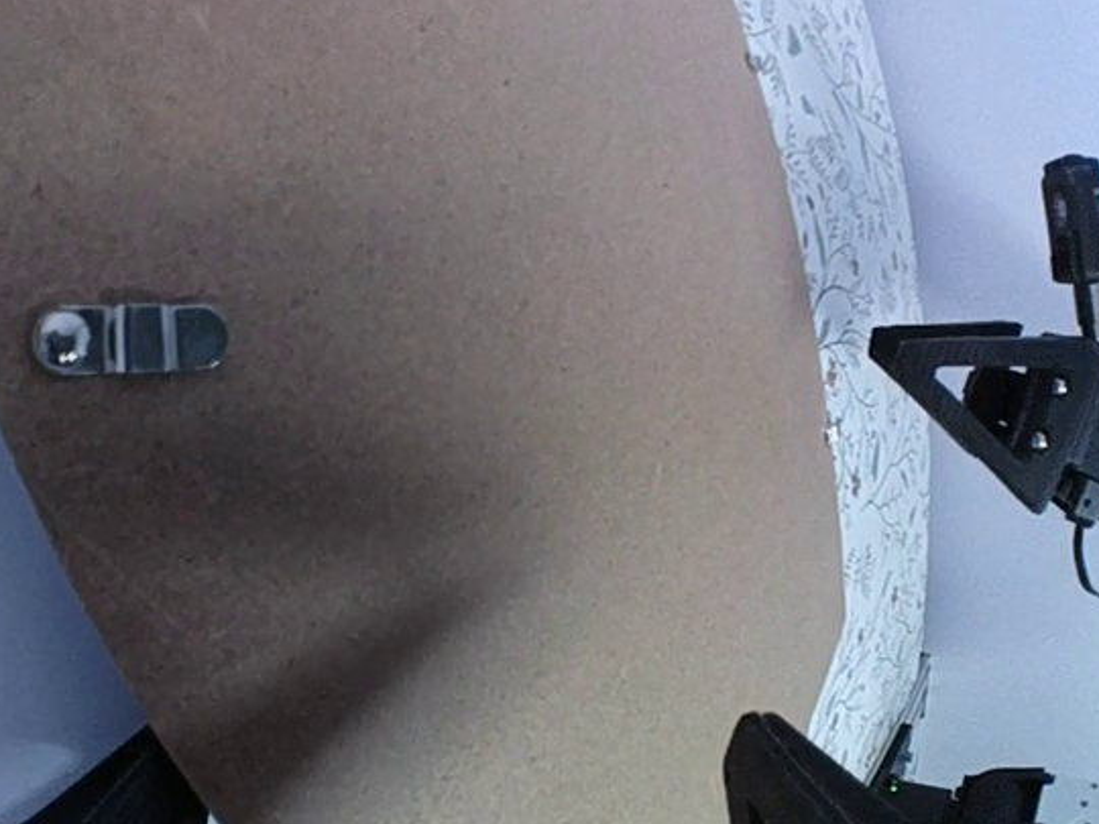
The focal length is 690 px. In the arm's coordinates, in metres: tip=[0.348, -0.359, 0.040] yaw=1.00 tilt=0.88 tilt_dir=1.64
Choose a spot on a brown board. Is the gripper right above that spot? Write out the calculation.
Brown board: pixel (446, 574)
Spot straight below the gripper: (360, 707)
Gap right in the picture ≈ 0.021 m
Gap up in the picture ≈ 0.021 m
Picture right, in the arm's axes = (cos(yaw), sin(yaw)) = (cos(1.00), sin(1.00)) = (0.540, 0.841)
Picture up, in the arm's axes = (-sin(yaw), cos(yaw)) = (-0.841, 0.540)
Move = gap right × picture right + gap up × picture up = 0.021 × (0.540, 0.841) + 0.021 × (-0.841, 0.540) = (-0.006, 0.029) m
New position = tip + move = (0.348, -0.359) + (-0.006, 0.029) = (0.342, -0.330) m
Length of the move = √((-0.006)² + 0.029²) = 0.030 m
Lined up (within 0.02 m)? 0.030 ≥ 0.02, so no
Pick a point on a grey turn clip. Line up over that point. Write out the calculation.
Grey turn clip: pixel (80, 340)
Spot straight below the gripper: (360, 707)
Gap right in the picture ≈ -0.046 m
Gap up in the picture ≈ 0.061 m
Picture right, in the arm's axes = (cos(yaw), sin(yaw)) = (cos(1.00), sin(1.00)) = (0.540, 0.841)
Picture up, in the arm's axes = (-sin(yaw), cos(yaw)) = (-0.841, 0.540)
Move = gap right × picture right + gap up × picture up = -0.046 × (0.540, 0.841) + 0.061 × (-0.841, 0.540) = (-0.076, -0.006) m
New position = tip + move = (0.348, -0.359) + (-0.076, -0.006) = (0.272, -0.365) m
Length of the move = √((-0.076)² + (-0.006)²) = 0.076 m
Lined up to begin with (within 0.02 m)? 0.076 ≥ 0.02, so no
